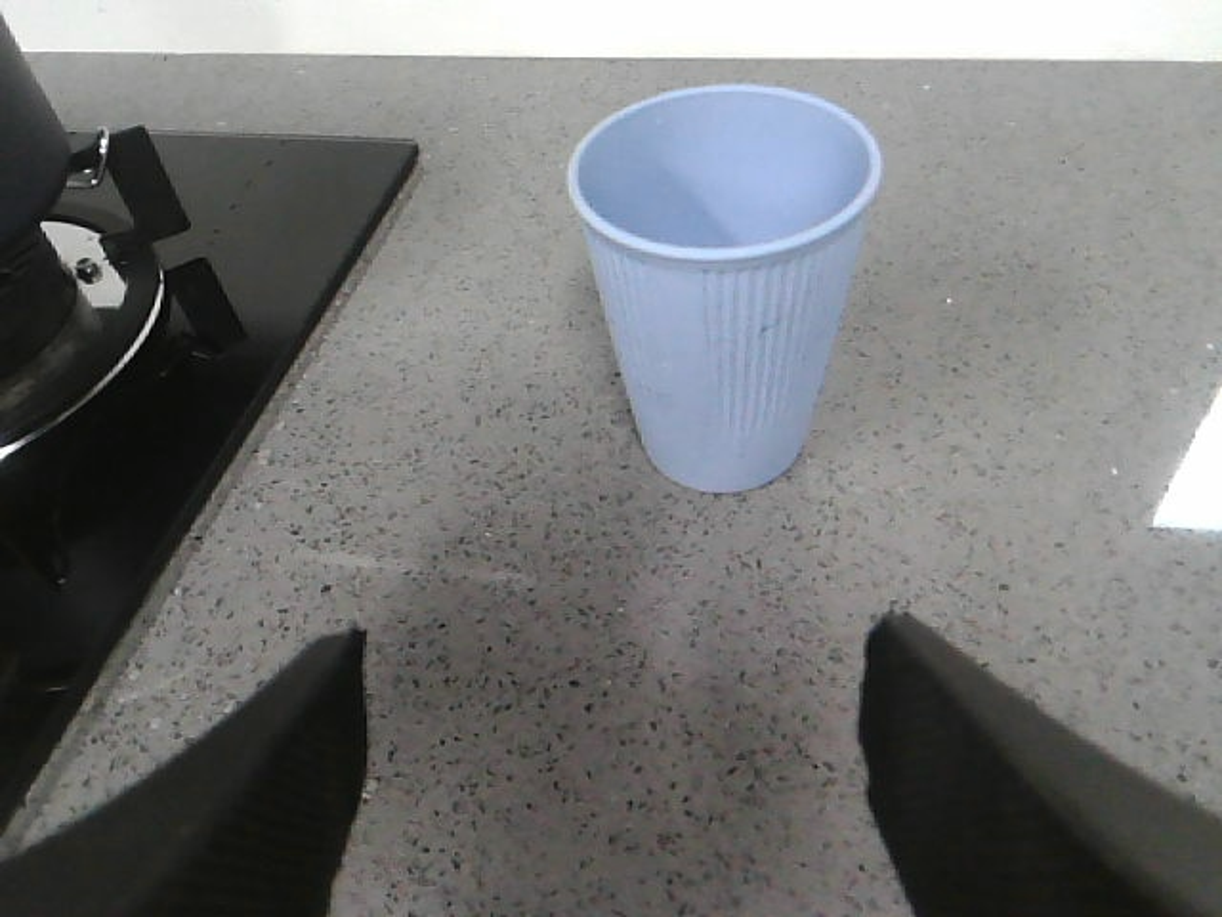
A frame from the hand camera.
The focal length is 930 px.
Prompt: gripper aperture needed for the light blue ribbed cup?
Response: 2.7 inches

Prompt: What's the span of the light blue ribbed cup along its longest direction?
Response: 4.5 inches

